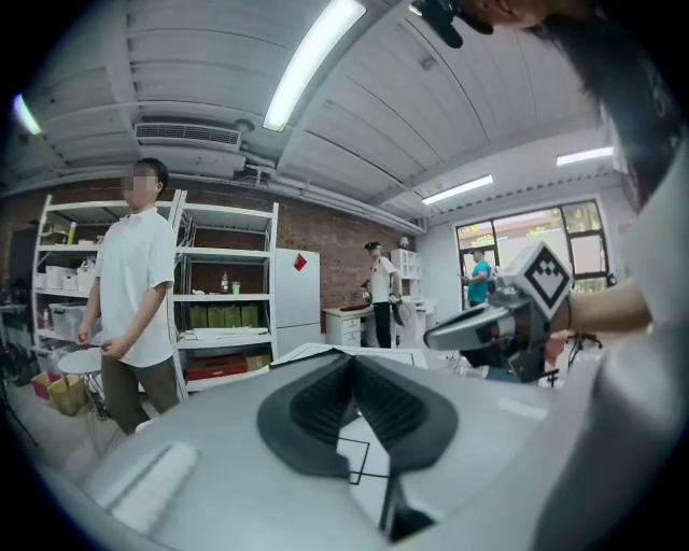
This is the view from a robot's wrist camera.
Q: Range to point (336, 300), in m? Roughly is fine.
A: It's about 2.82 m away.
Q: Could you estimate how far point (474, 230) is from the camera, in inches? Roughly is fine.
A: 141 in, roughly.
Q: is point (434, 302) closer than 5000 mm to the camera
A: yep
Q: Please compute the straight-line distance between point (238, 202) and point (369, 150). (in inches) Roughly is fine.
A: That's roughly 79 in.
